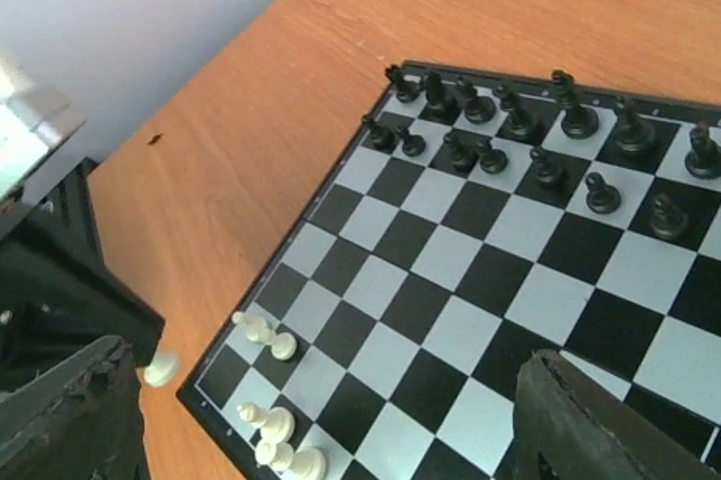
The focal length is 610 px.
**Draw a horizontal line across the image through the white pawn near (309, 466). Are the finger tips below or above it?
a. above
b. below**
a. above

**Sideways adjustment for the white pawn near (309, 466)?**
10mm to the left

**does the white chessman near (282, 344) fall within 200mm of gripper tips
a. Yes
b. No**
b. No

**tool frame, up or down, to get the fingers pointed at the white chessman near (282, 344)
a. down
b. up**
a. down

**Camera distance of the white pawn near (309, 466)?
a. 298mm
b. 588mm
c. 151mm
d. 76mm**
a. 298mm

